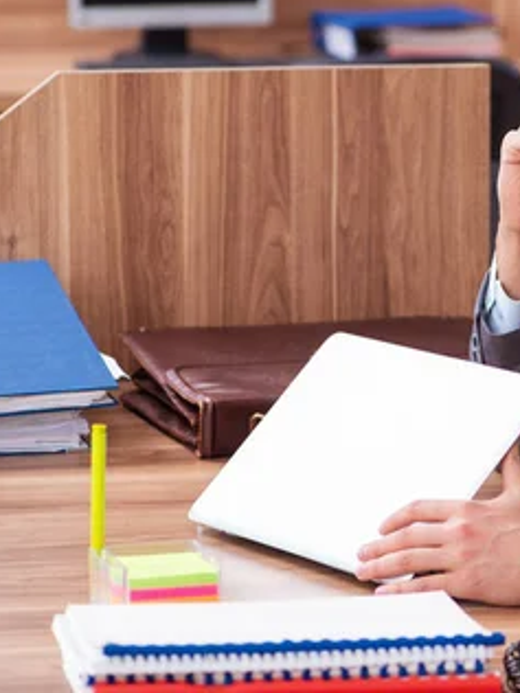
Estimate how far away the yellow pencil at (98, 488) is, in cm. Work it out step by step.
Opposite edges: (98, 423), (98, 553)
Real size across the view ~ 10.2 cm
Size in the image = 553 - 423 = 130 px
Focal length ~ 3430 px
Distance from the camera = focal length * real size / size in the image = 3430 * 10.2 / 130 = 269.1 cm
